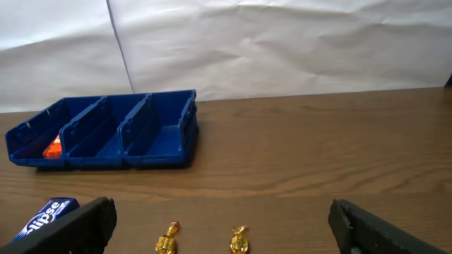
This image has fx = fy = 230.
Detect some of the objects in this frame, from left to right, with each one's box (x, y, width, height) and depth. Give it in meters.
blue plastic bin: [6, 90, 192, 77]; 0.488 m
orange wrapped snack: [42, 135, 20, 23]; 0.407 m

